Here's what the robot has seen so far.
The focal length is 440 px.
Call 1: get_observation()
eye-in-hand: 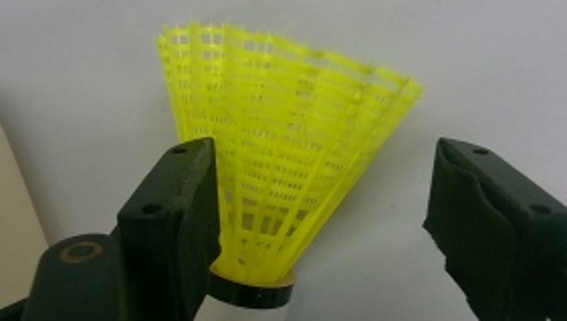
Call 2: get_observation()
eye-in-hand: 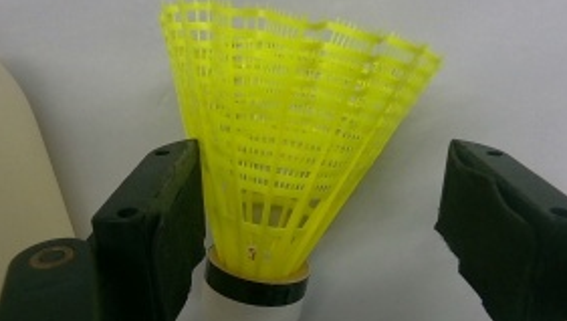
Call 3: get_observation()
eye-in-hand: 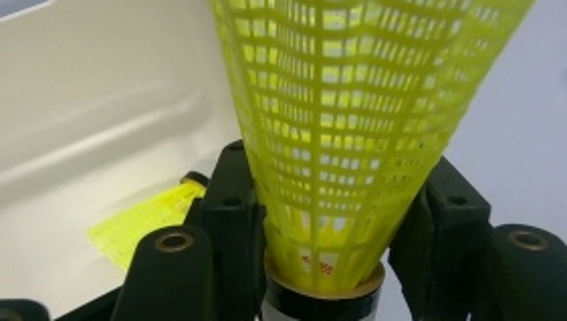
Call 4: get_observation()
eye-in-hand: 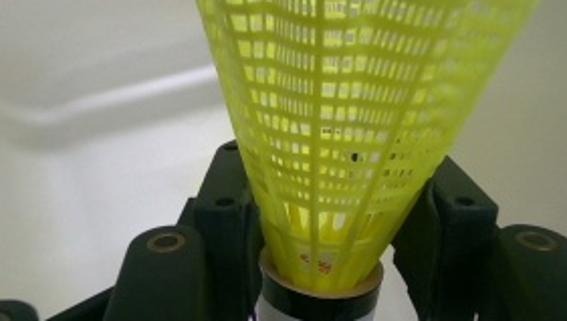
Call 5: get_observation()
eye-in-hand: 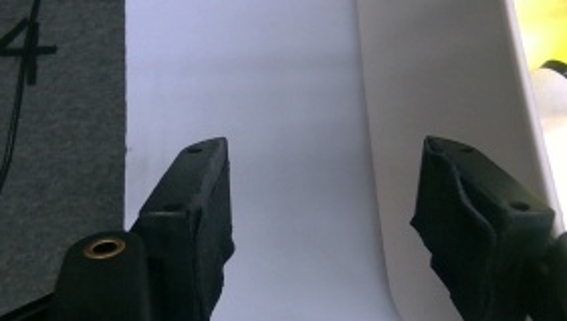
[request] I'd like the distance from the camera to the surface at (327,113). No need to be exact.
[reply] Estimated at 243 mm.
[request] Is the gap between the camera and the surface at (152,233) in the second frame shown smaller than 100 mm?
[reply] yes
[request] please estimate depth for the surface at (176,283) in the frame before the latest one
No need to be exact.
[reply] It's 66 mm away.
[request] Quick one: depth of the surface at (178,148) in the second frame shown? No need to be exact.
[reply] Its depth is about 98 mm.
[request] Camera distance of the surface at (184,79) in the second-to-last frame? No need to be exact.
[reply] Somewhere near 221 mm.
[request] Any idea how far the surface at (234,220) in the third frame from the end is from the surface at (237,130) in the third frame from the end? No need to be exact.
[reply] Just about 200 mm.
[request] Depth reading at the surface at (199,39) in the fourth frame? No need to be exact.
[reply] 221 mm or so.
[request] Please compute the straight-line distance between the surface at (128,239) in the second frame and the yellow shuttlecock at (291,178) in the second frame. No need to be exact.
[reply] Approximately 38 mm.
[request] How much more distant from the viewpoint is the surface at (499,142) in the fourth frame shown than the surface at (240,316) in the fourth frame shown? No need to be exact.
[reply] Something like 154 mm.
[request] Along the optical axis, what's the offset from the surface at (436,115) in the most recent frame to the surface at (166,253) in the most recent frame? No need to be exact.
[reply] Approximately -87 mm.
